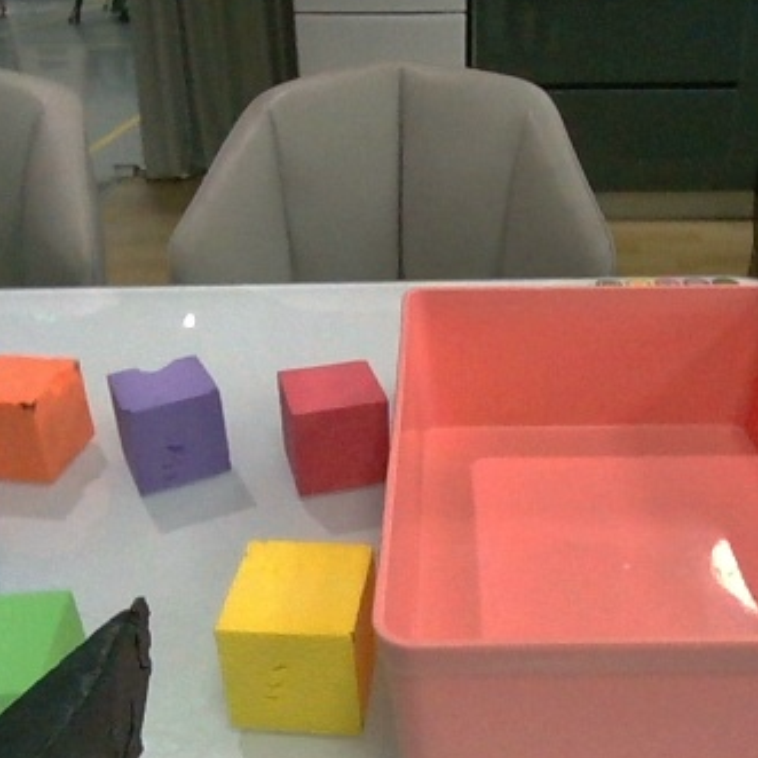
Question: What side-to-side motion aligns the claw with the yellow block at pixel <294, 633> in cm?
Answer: left: 6 centimeters

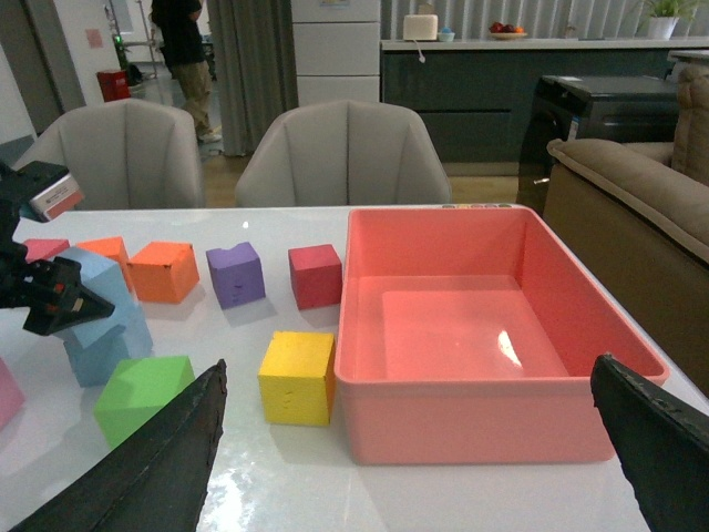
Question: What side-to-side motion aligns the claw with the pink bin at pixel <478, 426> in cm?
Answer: right: 9 centimeters

